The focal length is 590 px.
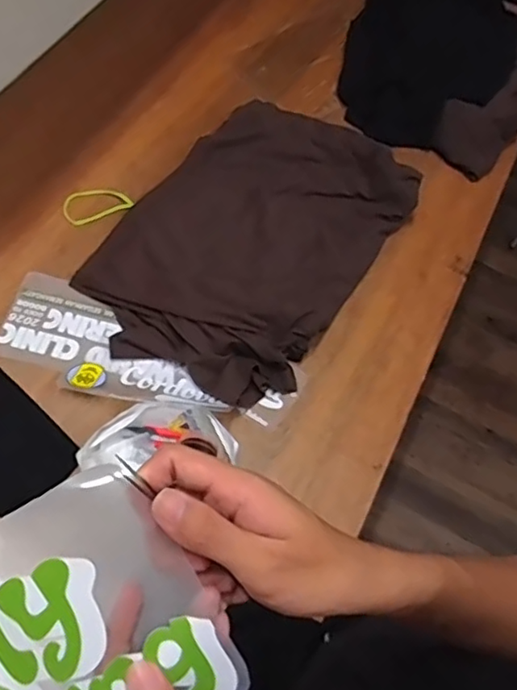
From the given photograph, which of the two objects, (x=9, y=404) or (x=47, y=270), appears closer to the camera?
(x=9, y=404)

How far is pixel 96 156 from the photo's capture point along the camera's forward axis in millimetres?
1027

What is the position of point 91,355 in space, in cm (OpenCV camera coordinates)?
(-24.5, 1.5, 85.9)

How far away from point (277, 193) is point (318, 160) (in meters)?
0.107

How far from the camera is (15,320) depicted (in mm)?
872

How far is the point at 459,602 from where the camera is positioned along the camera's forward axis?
334 mm

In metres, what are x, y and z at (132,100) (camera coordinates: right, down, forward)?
(-0.239, -0.465, 1.123)

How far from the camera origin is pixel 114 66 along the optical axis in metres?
1.158

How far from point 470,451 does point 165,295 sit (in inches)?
48.05

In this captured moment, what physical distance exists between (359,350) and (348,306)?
0.077 meters

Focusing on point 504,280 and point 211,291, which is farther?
point 504,280

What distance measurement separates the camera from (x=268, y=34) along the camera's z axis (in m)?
1.207

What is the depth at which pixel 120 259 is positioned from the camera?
2.867ft

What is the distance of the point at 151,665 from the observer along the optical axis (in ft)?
0.902

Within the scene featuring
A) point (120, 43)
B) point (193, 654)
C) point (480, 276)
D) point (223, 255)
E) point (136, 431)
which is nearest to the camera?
point (193, 654)

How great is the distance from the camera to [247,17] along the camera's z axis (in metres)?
1.238

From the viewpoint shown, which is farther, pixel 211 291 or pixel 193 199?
pixel 193 199

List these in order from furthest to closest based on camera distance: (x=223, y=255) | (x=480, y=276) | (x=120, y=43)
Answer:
(x=480, y=276) > (x=120, y=43) > (x=223, y=255)

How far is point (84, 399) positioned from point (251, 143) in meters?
0.547

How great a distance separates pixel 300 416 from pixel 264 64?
0.747 meters

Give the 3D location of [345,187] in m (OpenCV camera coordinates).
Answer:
(0.149, -0.269, 1.008)

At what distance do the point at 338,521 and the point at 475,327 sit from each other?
1.269 metres

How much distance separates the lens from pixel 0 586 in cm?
23.6
